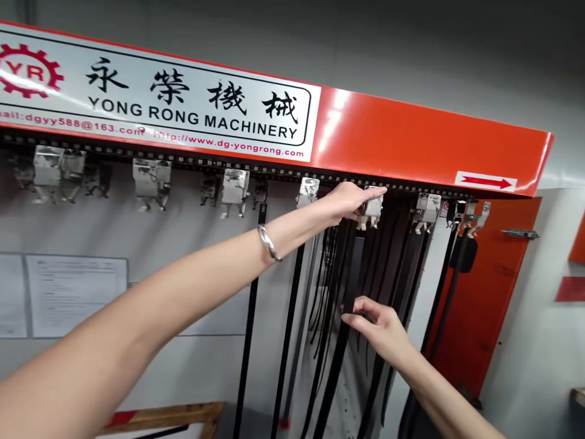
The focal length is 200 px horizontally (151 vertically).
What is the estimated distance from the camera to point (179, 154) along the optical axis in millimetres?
319

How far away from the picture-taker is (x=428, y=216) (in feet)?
0.936

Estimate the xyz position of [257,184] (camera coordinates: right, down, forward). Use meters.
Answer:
(-0.072, -0.102, 0.451)

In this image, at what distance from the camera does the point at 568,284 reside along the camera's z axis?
0.586 meters

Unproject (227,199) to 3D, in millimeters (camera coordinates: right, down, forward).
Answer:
(-83, -36, 288)

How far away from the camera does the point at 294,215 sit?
0.222 metres

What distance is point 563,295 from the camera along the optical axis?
1.947ft

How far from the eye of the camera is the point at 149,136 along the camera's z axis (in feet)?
0.982

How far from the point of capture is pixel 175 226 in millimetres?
609

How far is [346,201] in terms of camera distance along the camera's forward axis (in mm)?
230

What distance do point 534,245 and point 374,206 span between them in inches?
38.48

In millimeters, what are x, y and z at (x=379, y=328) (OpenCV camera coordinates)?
(118, 197, 247)

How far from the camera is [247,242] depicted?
0.690 ft
